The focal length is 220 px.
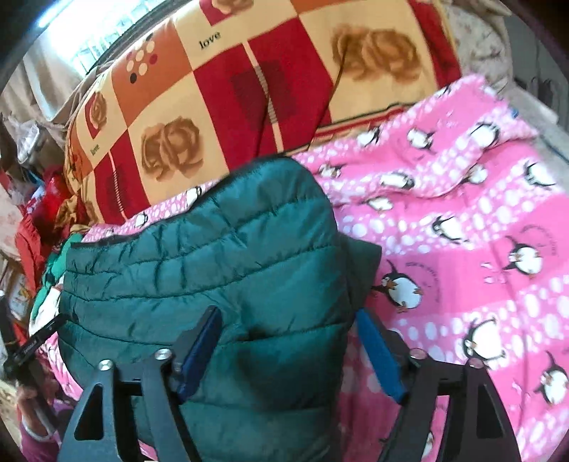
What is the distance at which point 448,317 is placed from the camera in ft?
0.553

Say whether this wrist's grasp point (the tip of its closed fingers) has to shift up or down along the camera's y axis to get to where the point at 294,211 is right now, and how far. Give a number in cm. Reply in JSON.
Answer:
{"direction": "up", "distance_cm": 6.7}

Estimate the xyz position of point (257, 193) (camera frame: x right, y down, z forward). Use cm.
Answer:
(-2.4, -4.7, 17.5)

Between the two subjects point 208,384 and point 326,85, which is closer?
point 208,384

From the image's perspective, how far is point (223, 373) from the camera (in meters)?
0.122

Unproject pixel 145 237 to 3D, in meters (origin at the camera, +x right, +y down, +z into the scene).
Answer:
(-0.170, -0.015, 0.227)

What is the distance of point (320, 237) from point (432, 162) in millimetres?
280

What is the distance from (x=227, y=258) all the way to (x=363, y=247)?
117 mm

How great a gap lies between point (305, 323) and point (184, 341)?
7.3 cm

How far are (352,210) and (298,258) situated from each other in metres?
0.187

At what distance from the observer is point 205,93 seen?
38.3cm

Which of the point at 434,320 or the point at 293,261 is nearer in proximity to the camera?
the point at 293,261

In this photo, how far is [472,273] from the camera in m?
0.185

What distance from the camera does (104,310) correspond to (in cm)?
17.6

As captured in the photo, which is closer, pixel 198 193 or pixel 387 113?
pixel 387 113

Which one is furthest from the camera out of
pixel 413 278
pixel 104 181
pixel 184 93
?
pixel 104 181

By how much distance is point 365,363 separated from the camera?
0.157m

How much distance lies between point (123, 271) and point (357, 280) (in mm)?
249

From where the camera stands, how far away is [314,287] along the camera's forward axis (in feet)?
0.451

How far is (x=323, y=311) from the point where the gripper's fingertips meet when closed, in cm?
2.1

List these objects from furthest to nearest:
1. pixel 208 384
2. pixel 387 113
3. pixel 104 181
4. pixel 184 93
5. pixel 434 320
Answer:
1. pixel 104 181
2. pixel 184 93
3. pixel 387 113
4. pixel 434 320
5. pixel 208 384

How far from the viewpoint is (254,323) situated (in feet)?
0.463

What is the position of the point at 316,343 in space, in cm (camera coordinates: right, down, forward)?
(1.8, 5.5, 12.0)

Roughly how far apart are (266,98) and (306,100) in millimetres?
85

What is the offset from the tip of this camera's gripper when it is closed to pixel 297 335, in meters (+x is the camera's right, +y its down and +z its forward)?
(0.006, 0.015, -0.003)

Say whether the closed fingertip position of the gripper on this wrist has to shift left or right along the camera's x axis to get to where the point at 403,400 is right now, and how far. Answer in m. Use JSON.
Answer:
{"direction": "right", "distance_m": 0.038}

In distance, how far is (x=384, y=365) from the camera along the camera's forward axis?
0.073 meters
